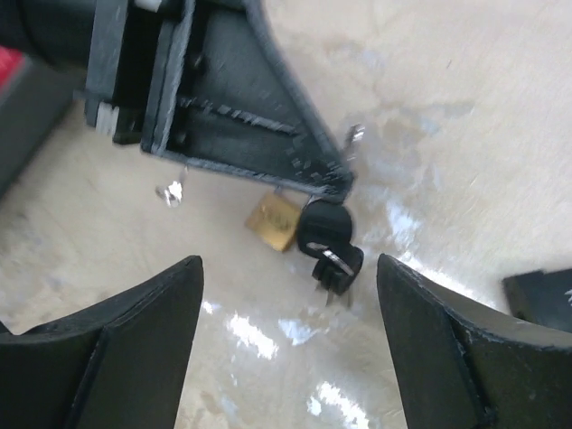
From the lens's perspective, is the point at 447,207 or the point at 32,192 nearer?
the point at 447,207

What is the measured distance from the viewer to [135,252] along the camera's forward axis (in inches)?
11.44

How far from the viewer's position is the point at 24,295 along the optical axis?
1.024 ft

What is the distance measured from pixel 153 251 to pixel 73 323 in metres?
0.216

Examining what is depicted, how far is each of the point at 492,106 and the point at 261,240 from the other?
18.5 cm

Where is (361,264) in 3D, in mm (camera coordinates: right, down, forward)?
(39, 26, 183)

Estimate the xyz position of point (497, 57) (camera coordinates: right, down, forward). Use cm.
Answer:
(14.9, -11.1, 24.7)

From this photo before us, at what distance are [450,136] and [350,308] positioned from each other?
0.445ft

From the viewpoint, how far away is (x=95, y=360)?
0.225 feet

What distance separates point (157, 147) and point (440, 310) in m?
0.110

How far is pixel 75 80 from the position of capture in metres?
0.344

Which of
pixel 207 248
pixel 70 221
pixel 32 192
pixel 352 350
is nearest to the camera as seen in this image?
pixel 352 350

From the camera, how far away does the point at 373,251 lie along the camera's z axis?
0.776 ft

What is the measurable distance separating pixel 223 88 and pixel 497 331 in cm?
12.2

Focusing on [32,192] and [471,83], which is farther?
[32,192]

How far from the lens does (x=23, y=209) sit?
340 millimetres

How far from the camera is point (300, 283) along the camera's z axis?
0.245 meters

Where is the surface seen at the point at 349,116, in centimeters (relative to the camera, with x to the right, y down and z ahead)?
(4.8, -7.3, 26.8)

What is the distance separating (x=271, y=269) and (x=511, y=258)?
154mm

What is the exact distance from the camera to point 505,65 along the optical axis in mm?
244

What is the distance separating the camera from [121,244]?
11.68 inches

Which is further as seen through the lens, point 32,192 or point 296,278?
point 32,192

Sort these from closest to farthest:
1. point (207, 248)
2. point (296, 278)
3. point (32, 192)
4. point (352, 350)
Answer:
point (352, 350) < point (296, 278) < point (207, 248) < point (32, 192)
